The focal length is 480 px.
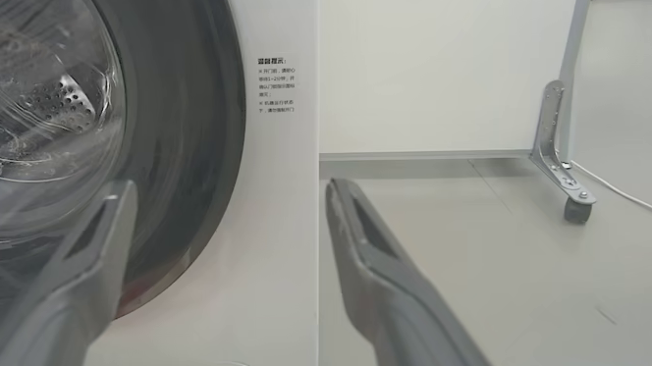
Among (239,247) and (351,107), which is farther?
(351,107)

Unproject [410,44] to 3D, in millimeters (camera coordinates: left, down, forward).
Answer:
(-164, -275, 1007)

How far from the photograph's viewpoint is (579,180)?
1179 millimetres

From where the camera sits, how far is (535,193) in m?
1.138

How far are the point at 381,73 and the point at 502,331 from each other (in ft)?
1.753

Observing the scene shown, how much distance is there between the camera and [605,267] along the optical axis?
0.900 meters

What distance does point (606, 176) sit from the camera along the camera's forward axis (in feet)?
3.914

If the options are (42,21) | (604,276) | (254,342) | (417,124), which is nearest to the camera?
(42,21)

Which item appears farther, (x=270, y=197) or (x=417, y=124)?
(x=417, y=124)

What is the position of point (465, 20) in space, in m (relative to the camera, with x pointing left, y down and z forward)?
(-0.268, -0.319, 1.005)

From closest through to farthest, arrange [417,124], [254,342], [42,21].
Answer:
[42,21] → [254,342] → [417,124]

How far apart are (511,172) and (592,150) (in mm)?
252

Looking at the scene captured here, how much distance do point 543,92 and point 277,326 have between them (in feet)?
2.800

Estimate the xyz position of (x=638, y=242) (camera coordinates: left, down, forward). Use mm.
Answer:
(-556, 108, 965)

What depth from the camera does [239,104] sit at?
1.234 feet

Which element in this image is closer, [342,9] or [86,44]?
[86,44]

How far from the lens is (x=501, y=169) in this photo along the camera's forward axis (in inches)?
48.69

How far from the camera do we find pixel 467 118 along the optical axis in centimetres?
110.3

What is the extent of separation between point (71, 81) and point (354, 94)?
69.6 cm

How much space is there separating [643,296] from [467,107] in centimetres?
46.7

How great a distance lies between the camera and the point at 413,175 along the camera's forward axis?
1.203 m

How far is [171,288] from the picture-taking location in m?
0.472

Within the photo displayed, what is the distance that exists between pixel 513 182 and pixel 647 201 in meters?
0.250
